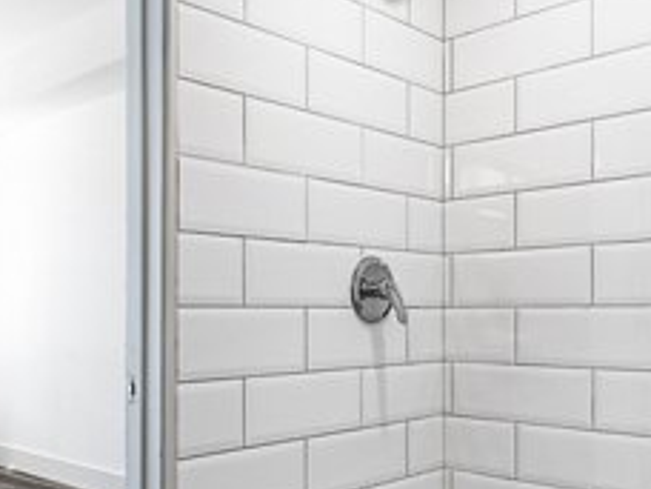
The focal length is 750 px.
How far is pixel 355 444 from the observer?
64.8 inches

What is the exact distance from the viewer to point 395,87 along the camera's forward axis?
6.05ft

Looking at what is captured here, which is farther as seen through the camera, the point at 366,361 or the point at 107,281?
the point at 107,281

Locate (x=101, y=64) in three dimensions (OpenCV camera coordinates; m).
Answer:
(-1.24, -0.97, 4.15)

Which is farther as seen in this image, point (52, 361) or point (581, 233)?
point (52, 361)

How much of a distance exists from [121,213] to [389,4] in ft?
8.79

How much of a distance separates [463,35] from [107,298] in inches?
116

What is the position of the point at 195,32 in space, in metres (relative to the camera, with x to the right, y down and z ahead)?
(-0.25, -0.39, 1.43)

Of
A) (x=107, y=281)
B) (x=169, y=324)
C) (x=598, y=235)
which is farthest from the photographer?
(x=107, y=281)

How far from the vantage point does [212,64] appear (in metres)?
1.45

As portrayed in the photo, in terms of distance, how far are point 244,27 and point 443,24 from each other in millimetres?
683

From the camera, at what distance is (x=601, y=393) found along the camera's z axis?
5.41 ft

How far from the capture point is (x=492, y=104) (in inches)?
74.3

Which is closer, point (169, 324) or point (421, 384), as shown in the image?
point (169, 324)

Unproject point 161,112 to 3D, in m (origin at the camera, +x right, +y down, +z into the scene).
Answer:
(-0.30, -0.23, 1.37)

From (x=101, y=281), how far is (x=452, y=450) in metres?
2.97

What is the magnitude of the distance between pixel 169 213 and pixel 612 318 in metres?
0.97

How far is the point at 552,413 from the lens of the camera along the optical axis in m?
1.71

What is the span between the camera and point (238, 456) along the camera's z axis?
4.64ft

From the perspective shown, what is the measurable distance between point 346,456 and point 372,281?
39cm

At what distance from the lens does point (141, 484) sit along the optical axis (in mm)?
1332

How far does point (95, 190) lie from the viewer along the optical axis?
14.4 ft

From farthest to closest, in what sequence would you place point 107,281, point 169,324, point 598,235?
1. point 107,281
2. point 598,235
3. point 169,324
